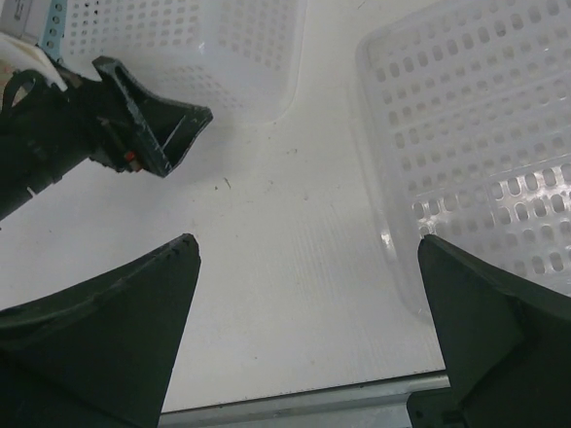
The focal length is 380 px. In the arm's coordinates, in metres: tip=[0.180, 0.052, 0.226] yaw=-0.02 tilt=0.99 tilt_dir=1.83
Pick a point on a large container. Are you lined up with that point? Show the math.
Large container: pixel (185, 30)
Spot straight below the gripper: (401, 228)
Gap right in the picture ~ -0.159 m
Gap up in the picture ~ 0.166 m
Picture right, in the arm's axes = (cos(yaw), sin(yaw)) = (cos(-0.02), sin(-0.02)) = (1.000, -0.020)
Picture up, in the arm's axes = (-sin(yaw), cos(yaw)) = (0.020, 1.000)
Move = gap right * picture right + gap up * picture up = -0.159 * (1.000, -0.020) + 0.166 * (0.020, 1.000) = (-0.156, 0.169) m
Target = tip + move = (0.180, 0.052) + (-0.156, 0.169) = (0.024, 0.221) m
Distance to move = sqrt((-0.156)**2 + 0.169**2) = 0.230 m
Lined up (within 0.02 m)? 0.230 >= 0.02, so no
